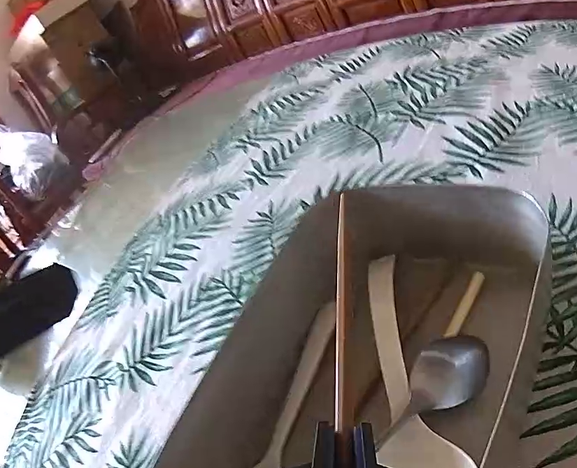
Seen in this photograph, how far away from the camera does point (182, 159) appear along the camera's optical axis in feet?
1.927

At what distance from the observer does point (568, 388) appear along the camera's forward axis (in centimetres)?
14.2

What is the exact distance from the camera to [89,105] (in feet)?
5.318

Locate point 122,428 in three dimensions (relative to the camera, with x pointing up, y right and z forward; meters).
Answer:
(-0.126, -0.119, 0.260)

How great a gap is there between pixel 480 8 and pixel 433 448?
3.516 ft

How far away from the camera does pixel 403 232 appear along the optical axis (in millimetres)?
221

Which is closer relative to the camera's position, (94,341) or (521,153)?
(521,153)

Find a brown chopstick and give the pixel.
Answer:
(340,307)

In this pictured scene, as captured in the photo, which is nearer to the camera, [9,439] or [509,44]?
[9,439]

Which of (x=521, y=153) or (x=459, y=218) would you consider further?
(x=521, y=153)

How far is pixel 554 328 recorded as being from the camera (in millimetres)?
166

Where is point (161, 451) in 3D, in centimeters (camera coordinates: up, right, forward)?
(-8.6, -5.5, 15.5)

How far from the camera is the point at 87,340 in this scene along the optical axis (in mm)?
371

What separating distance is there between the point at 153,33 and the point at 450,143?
70.13 inches

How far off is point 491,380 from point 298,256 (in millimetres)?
111

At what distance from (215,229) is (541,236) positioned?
0.282 meters

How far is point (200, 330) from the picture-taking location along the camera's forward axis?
0.951 feet

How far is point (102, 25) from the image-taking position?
1733 mm

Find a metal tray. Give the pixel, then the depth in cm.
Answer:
[521,237], 17.4 cm
